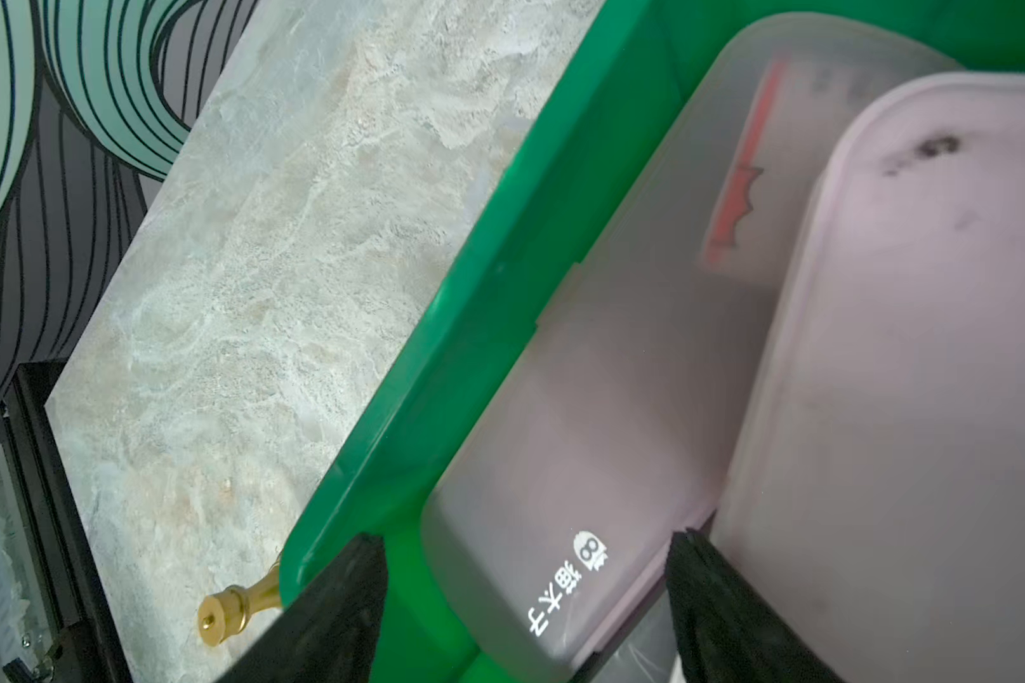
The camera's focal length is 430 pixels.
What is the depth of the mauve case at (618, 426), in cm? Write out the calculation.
True span ≈ 21.6 cm
Endpoints: (482, 650), (863, 25)
Span in the image = √((863 - 482)² + (650 - 25)²) = 732 px
Distance from the camera = focal length × true span / span in the image = 430 × 21.6 / 732 = 12.7 cm
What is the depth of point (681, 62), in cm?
12.2
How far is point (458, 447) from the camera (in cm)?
16.4
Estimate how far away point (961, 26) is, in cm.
10.6
